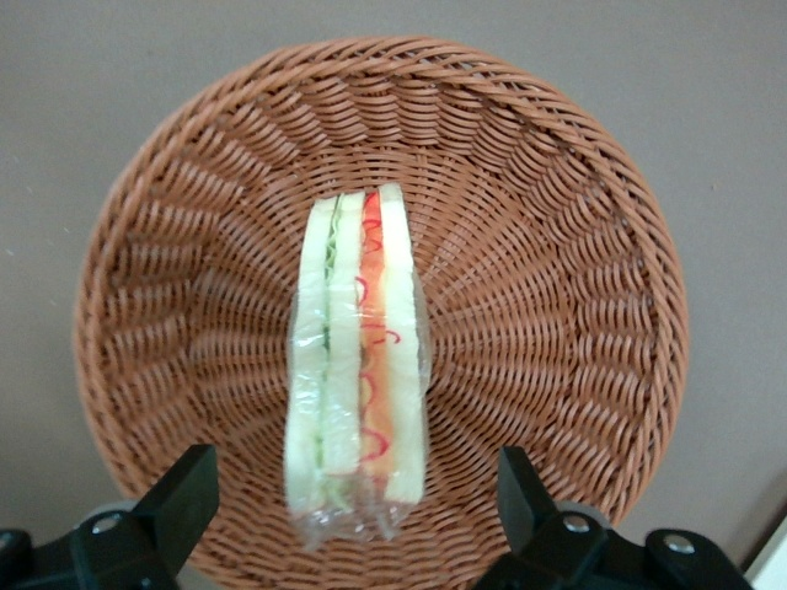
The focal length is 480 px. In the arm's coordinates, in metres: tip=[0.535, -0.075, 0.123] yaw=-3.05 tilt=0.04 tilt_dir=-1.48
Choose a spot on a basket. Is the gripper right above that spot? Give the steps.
Basket: at (547, 261)
Spot straight below the gripper: (361, 454)
Error right in the image: about 0.096 m
Error up in the image: about 0.060 m
Image right, in the arm's axes = (cos(yaw), sin(yaw)) = (cos(-3.05), sin(-3.05)) = (-0.996, -0.091)
Image up, in the arm's axes = (-sin(yaw), cos(yaw)) = (0.091, -0.996)
Move = error right * image right + error up * image up = 0.096 * (-0.996, -0.091) + 0.060 * (0.091, -0.996) = (-0.090, -0.068) m
Goal = tip + move = (0.535, -0.075) + (-0.090, -0.068) = (0.445, -0.143) m
Distance to move = sqrt((-0.090)^2 + (-0.068)^2) = 0.113 m
Lined up (within 0.02 m)? 0.113 >= 0.02, so no
